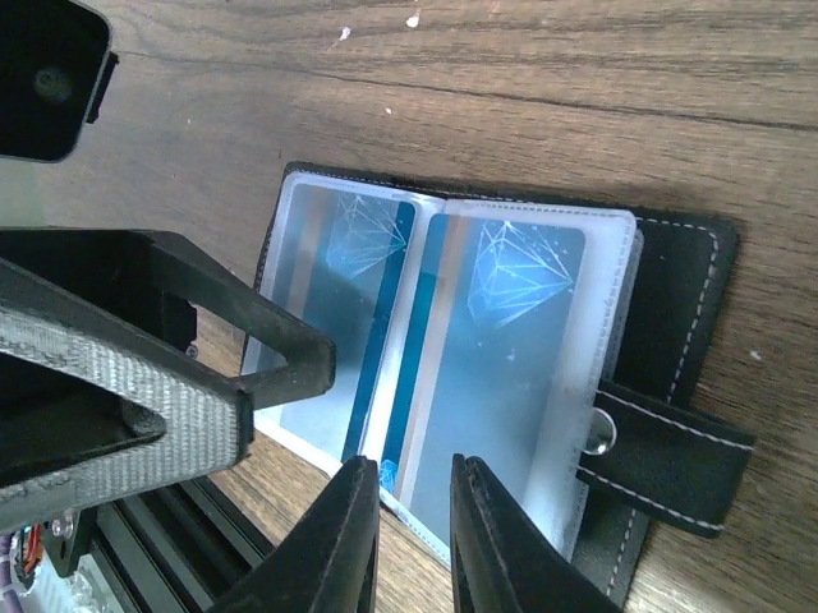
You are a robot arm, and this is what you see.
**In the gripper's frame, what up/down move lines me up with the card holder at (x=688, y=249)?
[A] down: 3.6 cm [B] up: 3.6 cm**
[B]

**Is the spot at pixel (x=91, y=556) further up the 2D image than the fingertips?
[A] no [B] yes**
[A]

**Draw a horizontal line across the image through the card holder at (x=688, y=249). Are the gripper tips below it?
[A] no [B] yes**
[B]

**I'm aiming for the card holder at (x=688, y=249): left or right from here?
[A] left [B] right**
[B]

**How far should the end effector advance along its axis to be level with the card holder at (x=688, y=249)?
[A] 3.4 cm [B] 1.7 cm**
[A]

